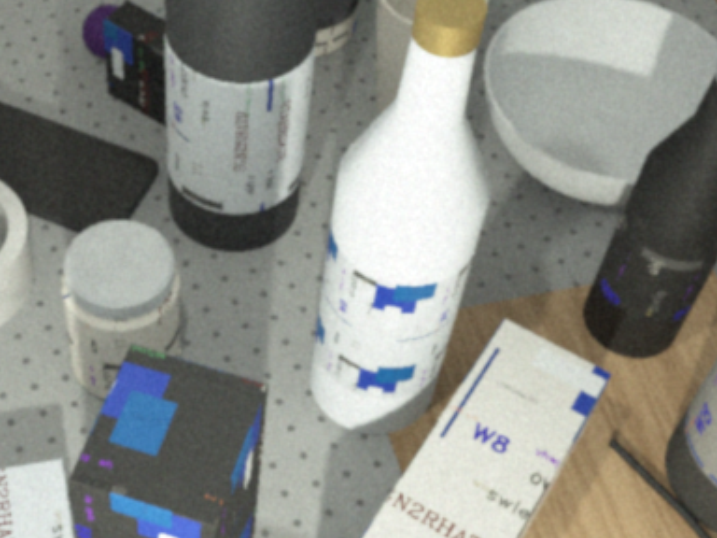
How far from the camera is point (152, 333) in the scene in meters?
0.723

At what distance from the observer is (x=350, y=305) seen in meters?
0.691

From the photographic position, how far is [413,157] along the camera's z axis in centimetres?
61.2

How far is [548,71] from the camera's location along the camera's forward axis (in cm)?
95.4

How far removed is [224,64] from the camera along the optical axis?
2.357 feet

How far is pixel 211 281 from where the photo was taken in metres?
0.837

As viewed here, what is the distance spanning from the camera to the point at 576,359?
0.747 metres

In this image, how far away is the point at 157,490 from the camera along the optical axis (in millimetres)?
528

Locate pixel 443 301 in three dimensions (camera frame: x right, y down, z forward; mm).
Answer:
(44, 17, 685)

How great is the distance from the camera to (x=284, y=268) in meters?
0.850
